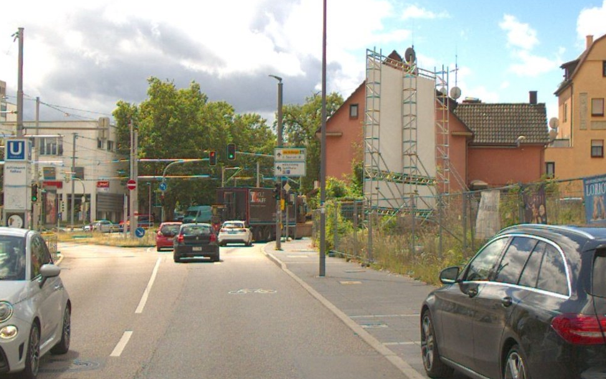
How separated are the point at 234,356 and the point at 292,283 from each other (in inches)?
557

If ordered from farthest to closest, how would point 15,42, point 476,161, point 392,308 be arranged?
point 476,161 → point 15,42 → point 392,308

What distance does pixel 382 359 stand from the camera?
448 inches

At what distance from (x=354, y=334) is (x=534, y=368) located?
281 inches

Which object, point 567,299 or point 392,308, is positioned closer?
point 567,299

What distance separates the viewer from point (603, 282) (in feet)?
20.8

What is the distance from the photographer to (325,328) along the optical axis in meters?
15.0

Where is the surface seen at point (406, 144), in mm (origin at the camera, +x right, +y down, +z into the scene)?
(4215, -1745, 41533)

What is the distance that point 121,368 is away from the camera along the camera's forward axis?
11.1 m

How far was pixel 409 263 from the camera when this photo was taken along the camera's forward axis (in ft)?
91.5

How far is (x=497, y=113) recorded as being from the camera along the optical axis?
2725 inches

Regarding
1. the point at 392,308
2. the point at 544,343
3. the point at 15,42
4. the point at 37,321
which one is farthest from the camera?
the point at 15,42

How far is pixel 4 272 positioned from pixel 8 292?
2486 millimetres

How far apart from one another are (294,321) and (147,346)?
11.0ft

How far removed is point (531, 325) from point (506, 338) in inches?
23.2

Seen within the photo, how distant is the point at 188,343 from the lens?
44.5 ft

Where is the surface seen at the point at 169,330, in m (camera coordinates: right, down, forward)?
(-2.10, 2.11, 15.77)

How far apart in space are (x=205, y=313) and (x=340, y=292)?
499cm

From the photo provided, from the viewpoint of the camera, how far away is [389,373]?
10293 mm

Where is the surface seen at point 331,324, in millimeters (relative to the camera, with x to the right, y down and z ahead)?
(428, 1983, 15482)

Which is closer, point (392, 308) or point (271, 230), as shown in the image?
point (392, 308)

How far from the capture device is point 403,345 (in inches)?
493

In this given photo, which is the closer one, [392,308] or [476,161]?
[392,308]
